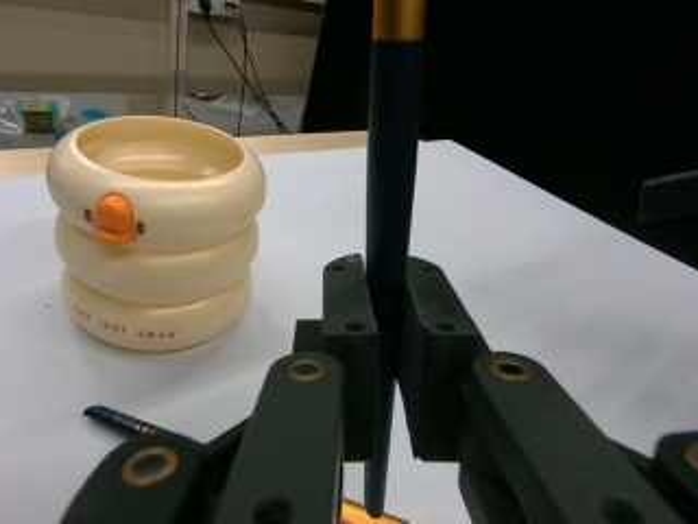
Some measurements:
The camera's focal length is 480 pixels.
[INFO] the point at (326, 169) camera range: 0.510 m.
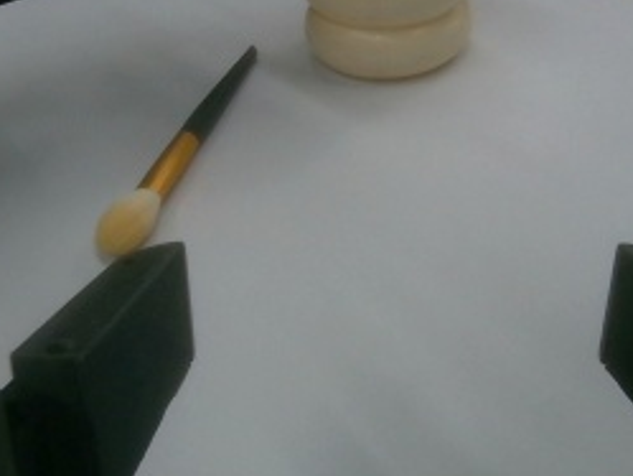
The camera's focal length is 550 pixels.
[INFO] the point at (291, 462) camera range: 0.178 m.
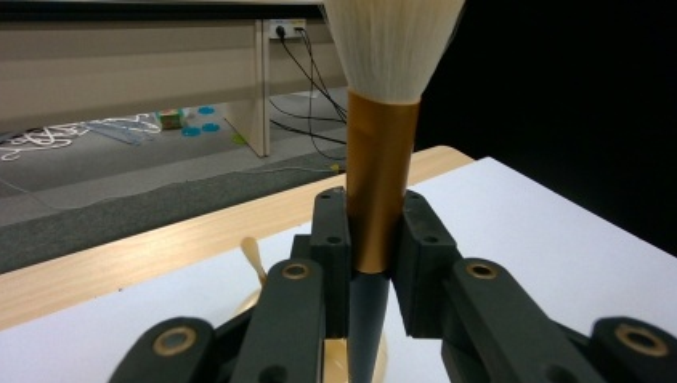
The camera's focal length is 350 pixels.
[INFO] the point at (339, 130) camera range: 2.160 m.
